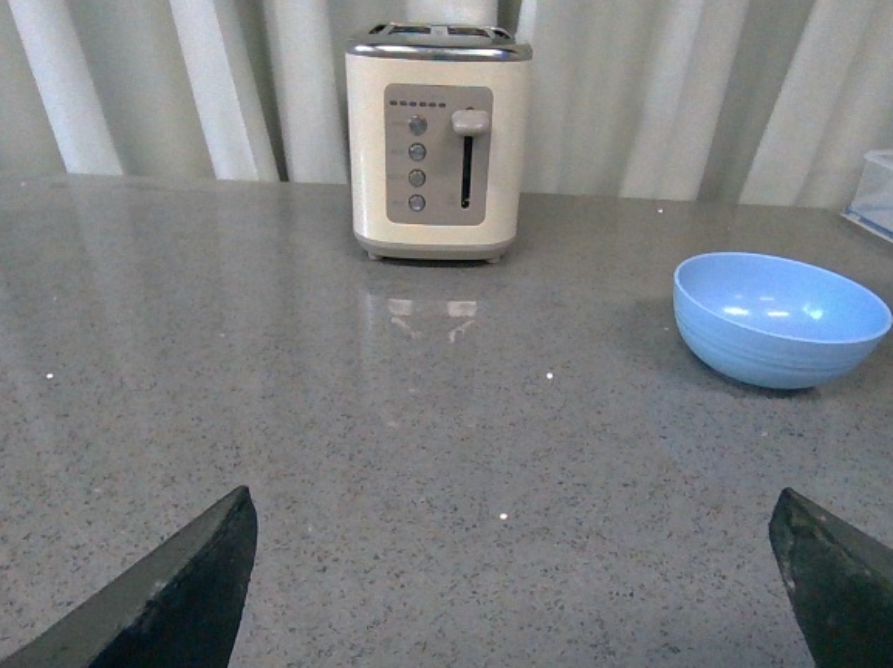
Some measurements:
In the gripper's forward direction, the gap from the tips to the cream toaster at (438, 93) measures 0.441 metres.
In the gripper's forward direction, the gap from the tips to the blue bowl at (810, 344) measures 0.236 metres.
In this camera frame, the fingers aim at the cream toaster at (438, 93) once they move up.
